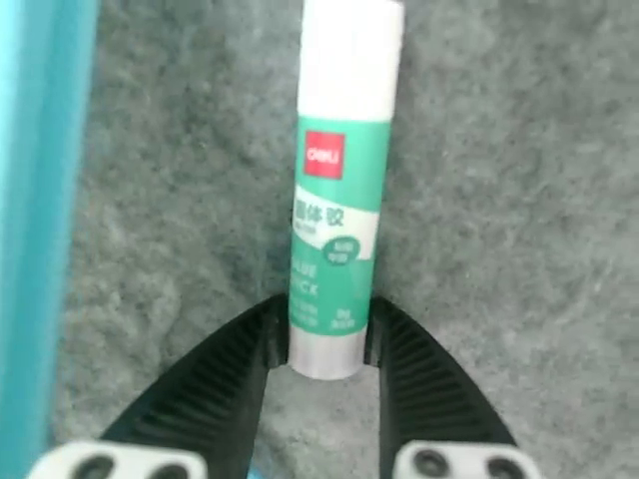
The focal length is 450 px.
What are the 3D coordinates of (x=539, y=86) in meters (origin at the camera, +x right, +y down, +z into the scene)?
(0.048, -0.035, 0.103)

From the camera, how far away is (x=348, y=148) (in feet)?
0.328

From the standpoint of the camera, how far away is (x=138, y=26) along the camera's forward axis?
10.3 centimetres

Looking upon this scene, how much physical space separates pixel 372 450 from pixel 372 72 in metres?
0.109

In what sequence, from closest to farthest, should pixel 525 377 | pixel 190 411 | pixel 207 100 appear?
pixel 190 411 < pixel 207 100 < pixel 525 377

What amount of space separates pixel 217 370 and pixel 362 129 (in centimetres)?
6.1

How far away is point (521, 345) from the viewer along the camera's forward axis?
4.89 inches

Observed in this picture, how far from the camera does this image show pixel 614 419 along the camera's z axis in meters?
0.130

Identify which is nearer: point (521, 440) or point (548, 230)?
point (548, 230)

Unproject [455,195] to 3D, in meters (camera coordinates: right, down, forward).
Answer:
(0.031, -0.011, 0.112)

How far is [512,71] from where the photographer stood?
103mm

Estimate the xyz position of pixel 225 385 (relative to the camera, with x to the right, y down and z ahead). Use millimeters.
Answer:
(-22, 30, 94)

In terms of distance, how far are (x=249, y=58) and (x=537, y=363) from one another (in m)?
0.110

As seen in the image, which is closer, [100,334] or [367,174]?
[367,174]

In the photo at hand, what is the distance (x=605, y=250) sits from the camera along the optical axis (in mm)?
115

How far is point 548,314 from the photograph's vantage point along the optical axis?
0.397ft

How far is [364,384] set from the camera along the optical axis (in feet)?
0.427

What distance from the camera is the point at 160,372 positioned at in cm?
13.2

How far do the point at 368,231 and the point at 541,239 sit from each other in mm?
45

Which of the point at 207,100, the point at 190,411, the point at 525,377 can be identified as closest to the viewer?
the point at 190,411

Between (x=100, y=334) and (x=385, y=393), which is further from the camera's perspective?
(x=100, y=334)

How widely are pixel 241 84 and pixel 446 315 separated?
7.9cm
